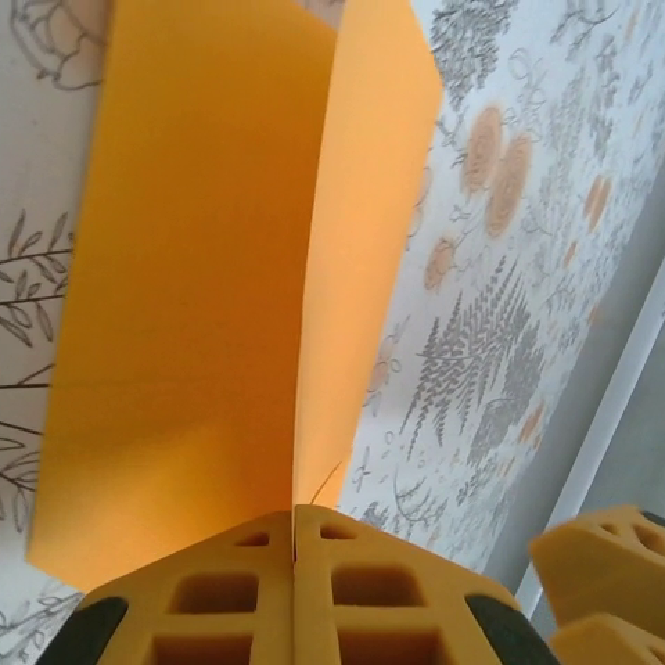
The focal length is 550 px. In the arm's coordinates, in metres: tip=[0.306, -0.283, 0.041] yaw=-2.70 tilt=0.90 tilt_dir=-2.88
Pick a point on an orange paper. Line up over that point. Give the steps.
Orange paper: at (173, 442)
Spot straight below the gripper: (196, 470)
Offset right in the picture ≈ -0.003 m
Offset up in the picture ≈ 0.008 m
Picture right, in the arm's axes = (cos(yaw), sin(yaw)) = (cos(-2.70), sin(-2.70)) = (-0.904, -0.427)
Picture up, in the arm's axes = (-sin(yaw), cos(yaw)) = (0.427, -0.904)
Move = offset right × picture right + offset up × picture up = -0.003 × (-0.904, -0.427) + 0.008 × (0.427, -0.904) = (0.006, -0.006) m
New position = tip + move = (0.306, -0.283) + (0.006, -0.006) = (0.312, -0.289) m
Length of the move = √(0.006² + (-0.006)²) = 0.008 m
Lined up already (within 0.02 m)? 0.008 < 0.02, so yes
